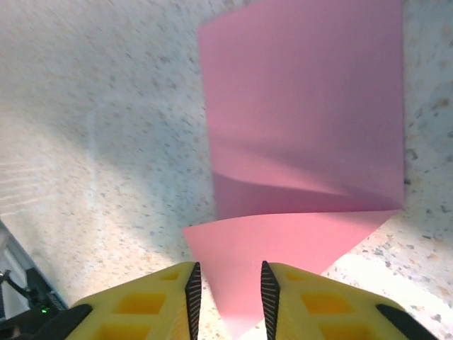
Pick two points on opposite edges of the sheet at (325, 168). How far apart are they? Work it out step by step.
Physical size ≈ 9.7 cm
Opposite edges: (211, 168), (403, 168)
Size in the image = 403 - 211 = 192 px
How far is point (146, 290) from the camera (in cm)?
7.0
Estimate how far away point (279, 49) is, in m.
0.128
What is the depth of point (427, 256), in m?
0.104
